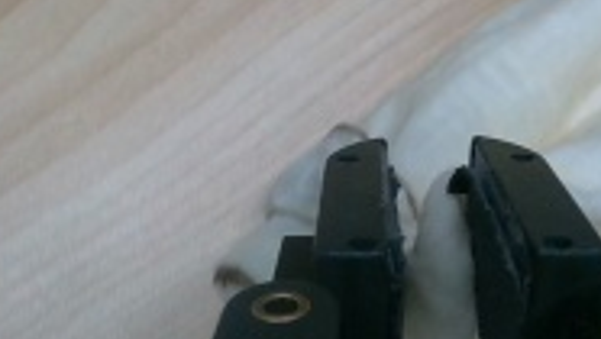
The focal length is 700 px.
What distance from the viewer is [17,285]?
142 millimetres

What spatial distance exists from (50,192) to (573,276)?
112 millimetres

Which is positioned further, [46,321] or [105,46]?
[105,46]

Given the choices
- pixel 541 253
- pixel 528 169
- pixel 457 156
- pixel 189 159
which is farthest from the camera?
pixel 189 159

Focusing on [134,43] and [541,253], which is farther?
[134,43]

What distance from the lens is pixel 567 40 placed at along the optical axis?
0.482ft

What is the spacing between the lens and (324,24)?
174 mm

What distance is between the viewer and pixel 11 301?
0.140 metres

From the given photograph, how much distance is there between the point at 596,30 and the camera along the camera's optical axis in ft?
0.493

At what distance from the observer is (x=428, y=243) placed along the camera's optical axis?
106mm

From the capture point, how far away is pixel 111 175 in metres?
0.153

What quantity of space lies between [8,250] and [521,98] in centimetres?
10.8

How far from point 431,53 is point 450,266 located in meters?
0.081

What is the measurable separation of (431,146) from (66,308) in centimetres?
7.7

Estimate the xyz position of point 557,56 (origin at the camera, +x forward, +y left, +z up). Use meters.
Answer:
(0.145, -0.055, 0.024)

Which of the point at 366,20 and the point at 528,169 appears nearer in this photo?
the point at 528,169

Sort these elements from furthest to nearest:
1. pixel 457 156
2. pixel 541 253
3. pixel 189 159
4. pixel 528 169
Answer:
pixel 189 159 > pixel 457 156 > pixel 528 169 > pixel 541 253

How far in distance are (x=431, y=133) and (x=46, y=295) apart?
0.081m

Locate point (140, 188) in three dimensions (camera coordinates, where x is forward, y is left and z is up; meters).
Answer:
(0.152, 0.033, -0.004)

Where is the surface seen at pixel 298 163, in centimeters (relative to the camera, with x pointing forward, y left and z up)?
(15.5, 0.0, 0.1)

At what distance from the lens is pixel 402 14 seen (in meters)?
0.176

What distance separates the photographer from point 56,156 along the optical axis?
0.510 ft
